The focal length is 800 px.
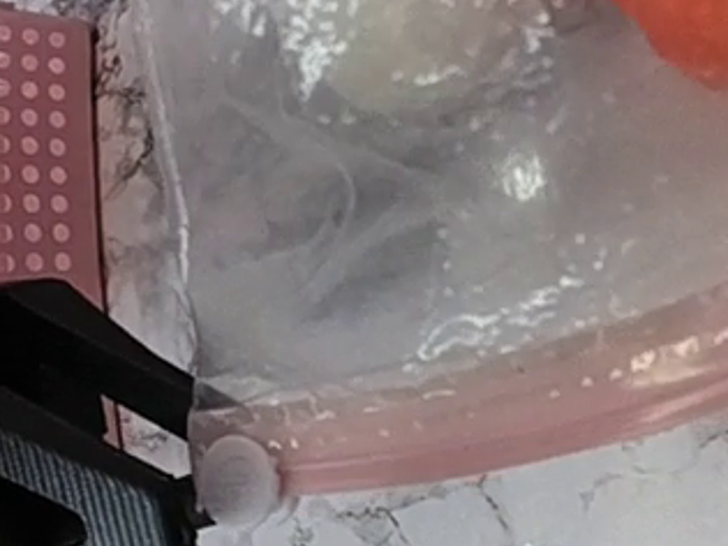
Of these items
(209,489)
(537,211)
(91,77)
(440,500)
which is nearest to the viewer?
(209,489)

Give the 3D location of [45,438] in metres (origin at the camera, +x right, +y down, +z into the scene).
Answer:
(-0.049, 0.026, 0.113)

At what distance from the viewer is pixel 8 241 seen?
1.205 feet

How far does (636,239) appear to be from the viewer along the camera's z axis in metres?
0.16

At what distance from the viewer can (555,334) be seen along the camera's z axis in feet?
0.59

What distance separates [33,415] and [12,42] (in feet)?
1.07

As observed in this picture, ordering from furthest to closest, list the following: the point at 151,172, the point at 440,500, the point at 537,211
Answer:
the point at 151,172 > the point at 440,500 > the point at 537,211

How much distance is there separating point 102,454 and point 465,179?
0.12 m

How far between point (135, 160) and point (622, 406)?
0.27 m

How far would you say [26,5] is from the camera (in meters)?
0.53

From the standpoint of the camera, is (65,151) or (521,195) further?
(65,151)

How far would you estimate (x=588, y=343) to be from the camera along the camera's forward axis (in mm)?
174

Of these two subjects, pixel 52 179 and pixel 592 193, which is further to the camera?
pixel 52 179

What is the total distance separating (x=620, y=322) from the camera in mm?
168

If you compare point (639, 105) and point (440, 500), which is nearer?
point (639, 105)

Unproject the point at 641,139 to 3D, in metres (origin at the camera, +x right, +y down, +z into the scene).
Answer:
(0.059, -0.028, 0.161)

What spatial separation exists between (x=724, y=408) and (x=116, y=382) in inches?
4.81

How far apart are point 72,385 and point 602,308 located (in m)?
0.12

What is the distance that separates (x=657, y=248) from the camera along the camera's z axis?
0.16m

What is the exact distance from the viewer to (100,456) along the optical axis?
11.2 centimetres

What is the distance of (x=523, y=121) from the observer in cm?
18.1

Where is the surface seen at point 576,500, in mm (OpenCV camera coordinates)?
(50, 56, 183)

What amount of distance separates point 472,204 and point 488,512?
0.08m
